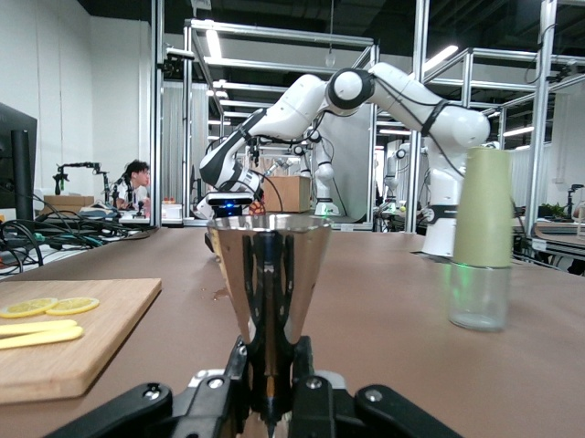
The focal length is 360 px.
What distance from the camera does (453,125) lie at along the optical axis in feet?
2.900

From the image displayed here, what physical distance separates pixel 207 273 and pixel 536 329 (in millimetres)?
568

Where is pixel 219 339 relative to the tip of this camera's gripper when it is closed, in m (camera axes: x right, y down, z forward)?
(-0.076, 0.072, 0.239)

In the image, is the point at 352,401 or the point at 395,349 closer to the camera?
the point at 352,401

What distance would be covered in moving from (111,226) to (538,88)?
1975 millimetres

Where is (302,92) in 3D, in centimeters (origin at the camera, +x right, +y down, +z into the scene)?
(1.7, -35.4, 96.0)

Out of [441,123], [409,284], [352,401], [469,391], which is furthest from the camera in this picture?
[441,123]

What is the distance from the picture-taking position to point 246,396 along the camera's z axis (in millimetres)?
134

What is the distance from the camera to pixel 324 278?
0.716 meters

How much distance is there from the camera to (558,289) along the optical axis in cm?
67.3

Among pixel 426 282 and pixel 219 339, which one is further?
pixel 426 282

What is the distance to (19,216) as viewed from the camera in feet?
3.338

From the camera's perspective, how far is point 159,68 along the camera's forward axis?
4.897 ft

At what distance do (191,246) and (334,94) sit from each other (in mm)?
610

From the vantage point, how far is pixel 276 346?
0.125 meters

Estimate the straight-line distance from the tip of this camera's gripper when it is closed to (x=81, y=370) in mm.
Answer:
216

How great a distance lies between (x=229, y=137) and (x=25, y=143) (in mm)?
607

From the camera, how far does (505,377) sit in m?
0.333

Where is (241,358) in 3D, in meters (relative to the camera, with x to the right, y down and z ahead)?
(-0.021, 0.053, 0.138)

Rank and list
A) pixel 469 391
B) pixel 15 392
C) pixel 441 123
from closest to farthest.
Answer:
pixel 15 392
pixel 469 391
pixel 441 123

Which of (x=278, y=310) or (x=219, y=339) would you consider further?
(x=219, y=339)

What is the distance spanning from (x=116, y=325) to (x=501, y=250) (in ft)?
1.527

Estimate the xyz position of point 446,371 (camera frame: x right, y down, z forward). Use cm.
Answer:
(14.7, 14.5, 34.2)

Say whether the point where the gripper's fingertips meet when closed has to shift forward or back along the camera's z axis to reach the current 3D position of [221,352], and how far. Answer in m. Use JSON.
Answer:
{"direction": "forward", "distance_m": 0.207}

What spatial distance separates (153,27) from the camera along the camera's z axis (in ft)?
4.801

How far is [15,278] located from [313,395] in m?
0.737

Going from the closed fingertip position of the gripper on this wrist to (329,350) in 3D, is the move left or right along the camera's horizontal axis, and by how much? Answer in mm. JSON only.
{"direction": "right", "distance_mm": 47}
